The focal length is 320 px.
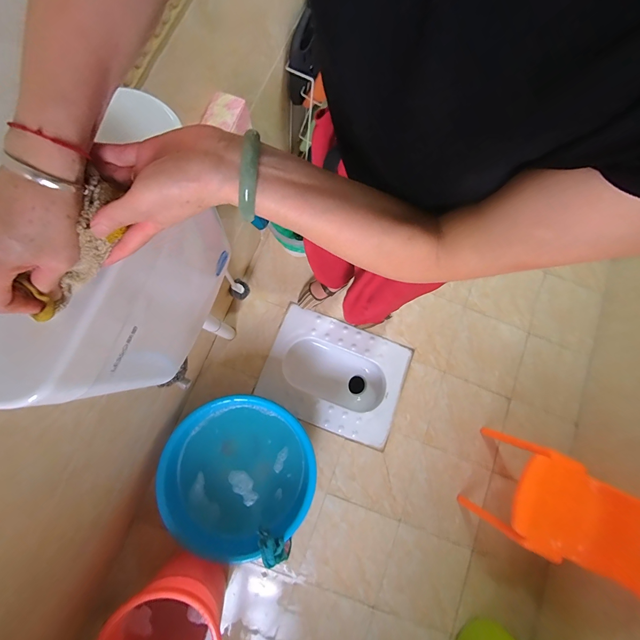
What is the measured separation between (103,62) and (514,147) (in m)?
0.448

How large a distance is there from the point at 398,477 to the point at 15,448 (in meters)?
1.138

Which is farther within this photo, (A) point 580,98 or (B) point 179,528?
(B) point 179,528

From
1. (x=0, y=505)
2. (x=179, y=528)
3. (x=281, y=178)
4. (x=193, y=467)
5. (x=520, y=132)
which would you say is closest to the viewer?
(x=281, y=178)

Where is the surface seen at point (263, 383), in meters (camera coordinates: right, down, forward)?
(-0.221, 0.246, 1.237)

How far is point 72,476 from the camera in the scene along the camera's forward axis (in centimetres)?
64.8

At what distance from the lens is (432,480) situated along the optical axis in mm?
1238

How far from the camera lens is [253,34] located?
25.90 inches

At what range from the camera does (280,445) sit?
112.1 centimetres

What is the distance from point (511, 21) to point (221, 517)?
51.06 inches

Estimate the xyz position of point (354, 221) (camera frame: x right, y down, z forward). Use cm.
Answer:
(2.9, -8.2, 26.8)

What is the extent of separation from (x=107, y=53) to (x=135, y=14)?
3.6 cm

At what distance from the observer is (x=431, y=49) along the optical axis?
404 millimetres

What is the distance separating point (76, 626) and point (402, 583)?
3.475 ft

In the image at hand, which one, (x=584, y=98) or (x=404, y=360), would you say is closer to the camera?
(x=584, y=98)

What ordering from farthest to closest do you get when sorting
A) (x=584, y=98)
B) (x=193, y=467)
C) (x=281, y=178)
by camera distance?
(x=193, y=467) → (x=584, y=98) → (x=281, y=178)

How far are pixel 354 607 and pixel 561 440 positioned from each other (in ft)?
3.142

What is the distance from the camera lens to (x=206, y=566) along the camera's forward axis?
3.480ft

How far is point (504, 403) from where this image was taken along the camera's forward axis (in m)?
1.293

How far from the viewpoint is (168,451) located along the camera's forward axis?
3.274ft

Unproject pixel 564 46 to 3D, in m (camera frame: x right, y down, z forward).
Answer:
(0.274, -0.307, 0.357)

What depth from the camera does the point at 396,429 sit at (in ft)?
4.145

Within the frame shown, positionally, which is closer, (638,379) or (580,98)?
(580,98)
